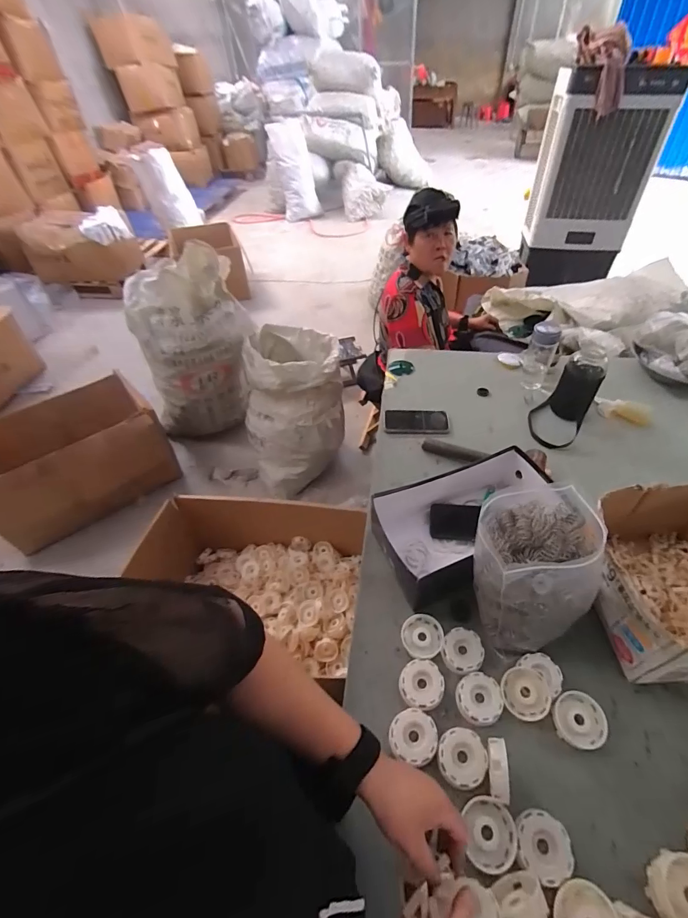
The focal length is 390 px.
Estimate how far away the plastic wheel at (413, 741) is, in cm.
56.1
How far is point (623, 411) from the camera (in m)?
1.01
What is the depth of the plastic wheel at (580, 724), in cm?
57.2
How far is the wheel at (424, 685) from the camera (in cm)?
60.4
